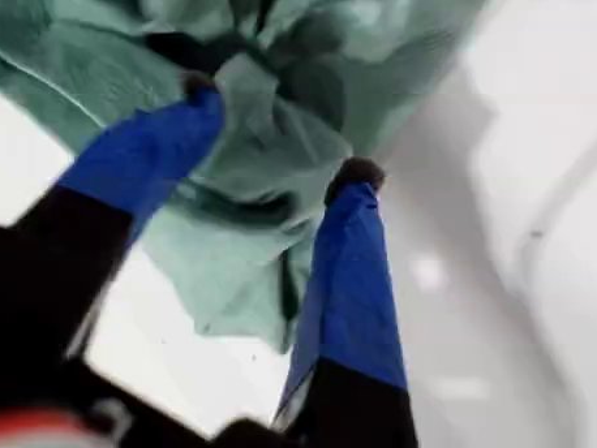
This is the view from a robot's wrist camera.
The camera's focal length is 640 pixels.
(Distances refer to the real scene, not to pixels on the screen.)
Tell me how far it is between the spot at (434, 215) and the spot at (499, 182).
~28 mm.
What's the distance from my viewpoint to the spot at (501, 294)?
~250 mm.
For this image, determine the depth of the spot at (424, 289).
~262 mm.
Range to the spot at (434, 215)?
~250 mm.
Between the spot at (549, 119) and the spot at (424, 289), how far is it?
~84 mm.
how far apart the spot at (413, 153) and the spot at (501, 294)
~66 mm.
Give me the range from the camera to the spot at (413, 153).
~246 mm.
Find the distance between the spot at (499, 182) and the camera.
~236 mm.
